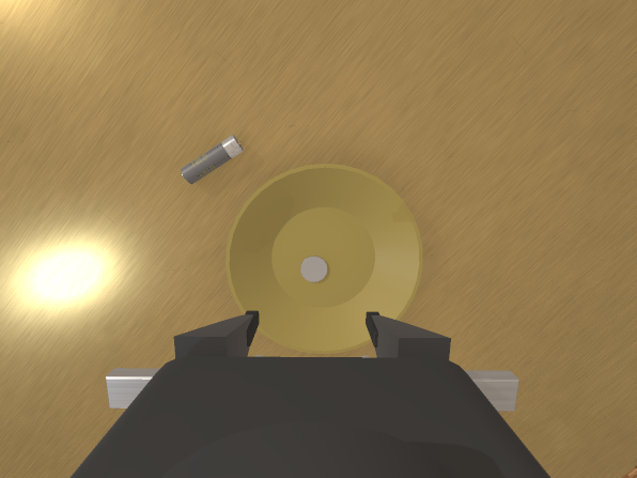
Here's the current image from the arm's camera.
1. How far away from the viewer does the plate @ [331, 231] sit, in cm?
about 27.3 cm
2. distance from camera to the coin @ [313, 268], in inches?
about 10.9 in
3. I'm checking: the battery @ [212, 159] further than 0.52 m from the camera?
no
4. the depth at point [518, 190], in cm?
about 27.7 cm
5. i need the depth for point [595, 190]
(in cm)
about 28.0 cm
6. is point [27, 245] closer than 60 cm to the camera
yes
